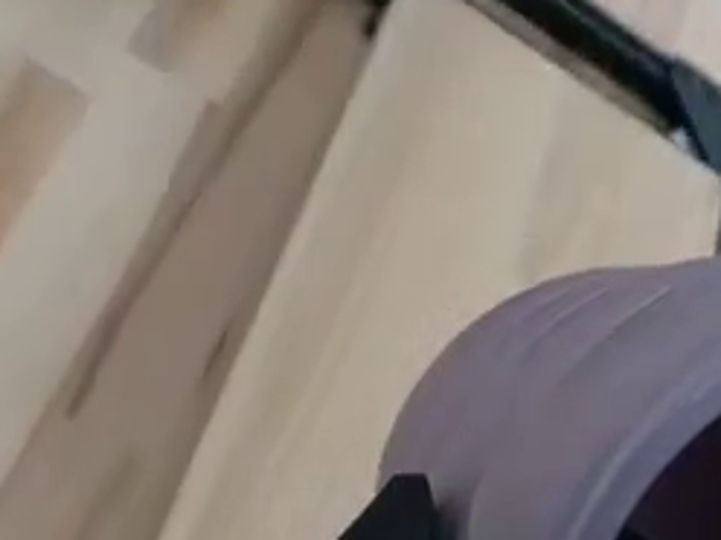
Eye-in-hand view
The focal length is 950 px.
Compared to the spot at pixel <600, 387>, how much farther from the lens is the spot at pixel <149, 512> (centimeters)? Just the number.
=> 26.8
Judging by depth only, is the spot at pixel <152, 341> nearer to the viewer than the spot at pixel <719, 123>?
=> Yes.
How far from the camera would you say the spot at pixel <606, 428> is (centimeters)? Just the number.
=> 8.0
